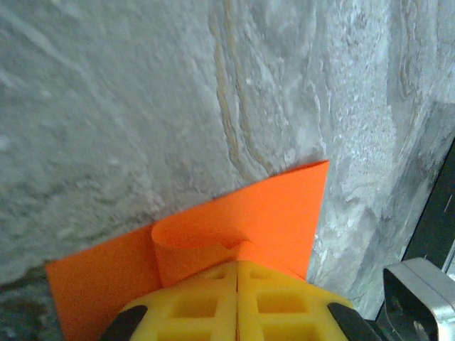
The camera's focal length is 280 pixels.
Please find the distance between the orange sheet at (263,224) and the gripper's fingertips.
=> I'd put it at 20 mm.
